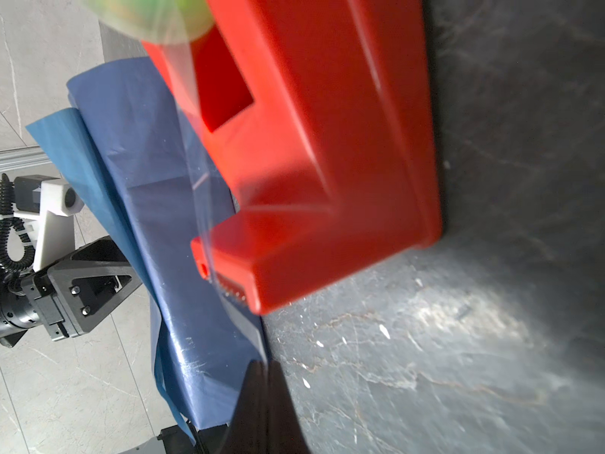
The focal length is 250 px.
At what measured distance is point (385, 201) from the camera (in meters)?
0.069

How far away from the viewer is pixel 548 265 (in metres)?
0.075

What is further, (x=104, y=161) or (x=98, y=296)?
(x=98, y=296)

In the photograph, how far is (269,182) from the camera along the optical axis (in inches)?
2.88

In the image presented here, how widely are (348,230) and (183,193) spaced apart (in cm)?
14.8

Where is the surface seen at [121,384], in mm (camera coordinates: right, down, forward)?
(-513, 417, 658)

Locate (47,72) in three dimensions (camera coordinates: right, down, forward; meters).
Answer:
(-0.534, -0.304, 0.466)

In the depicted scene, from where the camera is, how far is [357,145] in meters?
0.062

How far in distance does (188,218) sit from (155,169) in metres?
0.039

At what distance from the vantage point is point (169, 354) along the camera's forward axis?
19.6 cm

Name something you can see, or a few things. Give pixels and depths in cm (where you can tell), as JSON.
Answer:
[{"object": "red tape dispenser", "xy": [330, 157], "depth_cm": 5.9}, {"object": "clear tape strip", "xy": [197, 157]}]

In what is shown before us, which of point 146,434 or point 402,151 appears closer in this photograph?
point 402,151

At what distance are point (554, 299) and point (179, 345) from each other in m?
0.204

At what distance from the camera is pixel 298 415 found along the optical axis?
0.237 m

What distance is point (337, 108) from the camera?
0.189 ft

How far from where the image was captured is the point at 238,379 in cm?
20.9

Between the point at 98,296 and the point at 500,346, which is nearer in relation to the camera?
the point at 500,346
